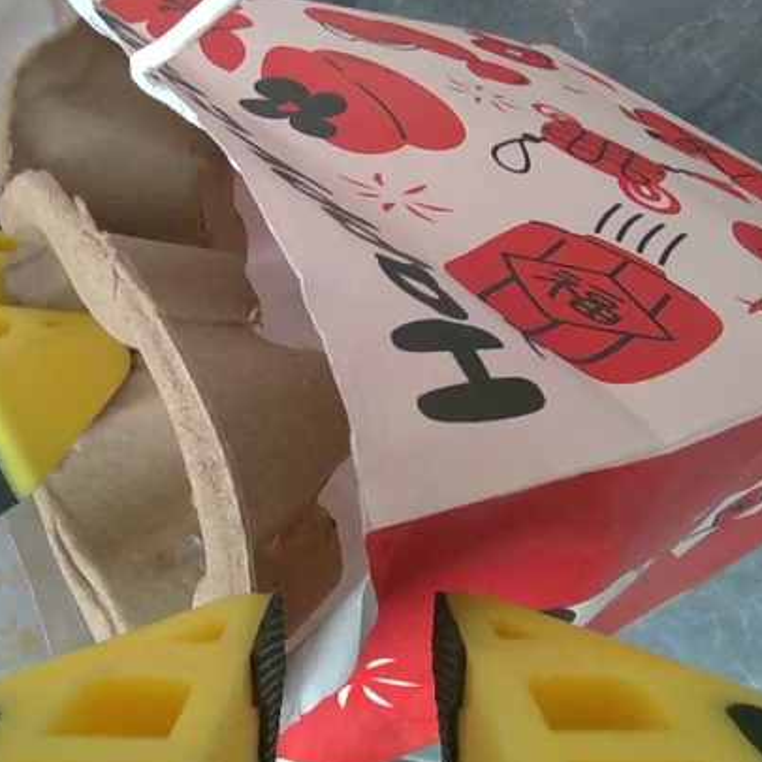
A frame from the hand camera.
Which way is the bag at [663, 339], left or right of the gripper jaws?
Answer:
right
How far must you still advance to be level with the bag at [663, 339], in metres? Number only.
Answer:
0.049
